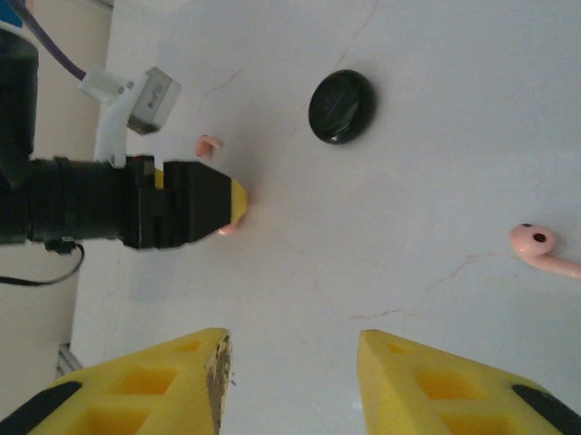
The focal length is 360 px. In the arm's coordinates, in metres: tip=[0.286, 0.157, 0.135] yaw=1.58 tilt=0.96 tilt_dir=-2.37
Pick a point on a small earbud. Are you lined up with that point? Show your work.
Small earbud: at (533, 242)
Going straight down, the gripper lands at: (465, 313)
Offset right in the picture ≈ 0.035 m
Offset up in the picture ≈ 0.033 m
Picture right, in the arm's axes = (cos(yaw), sin(yaw)) = (cos(1.58), sin(1.58)) = (-0.009, 1.000)
Picture up, in the arm's axes = (-sin(yaw), cos(yaw)) = (-1.000, -0.009)
Move = offset right * picture right + offset up * picture up = 0.035 * (-0.009, 1.000) + 0.033 * (-1.000, -0.009) = (-0.033, 0.035) m
New position = tip + move = (0.286, 0.157) + (-0.033, 0.035) = (0.253, 0.192) m
Length of the move = sqrt((-0.033)^2 + 0.035^2) = 0.048 m
Lined up (within 0.02 m)? 0.048 >= 0.02, so no
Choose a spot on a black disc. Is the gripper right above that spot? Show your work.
Black disc: at (341, 109)
Going straight down, the gripper lands at: (465, 313)
Offset right in the picture ≈ -0.061 m
Offset up in the picture ≈ 0.126 m
Picture right, in the arm's axes = (cos(yaw), sin(yaw)) = (cos(1.58), sin(1.58)) = (-0.009, 1.000)
Picture up, in the arm's axes = (-sin(yaw), cos(yaw)) = (-1.000, -0.009)
Move = offset right * picture right + offset up * picture up = -0.061 * (-0.009, 1.000) + 0.126 * (-1.000, -0.009) = (-0.125, -0.062) m
New position = tip + move = (0.286, 0.157) + (-0.125, -0.062) = (0.161, 0.095) m
Length of the move = sqrt((-0.125)^2 + (-0.062)^2) = 0.140 m
Lined up (within 0.02 m)? 0.140 >= 0.02, so no
